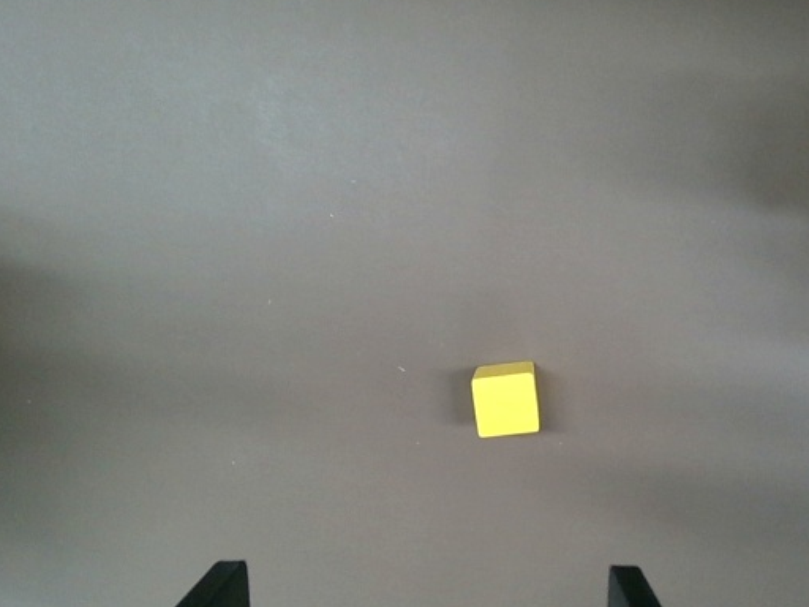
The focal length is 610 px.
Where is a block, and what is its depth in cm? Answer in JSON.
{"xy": [504, 388], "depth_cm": 48.2}
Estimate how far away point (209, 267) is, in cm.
53.9
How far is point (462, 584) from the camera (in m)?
0.576
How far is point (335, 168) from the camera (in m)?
0.511
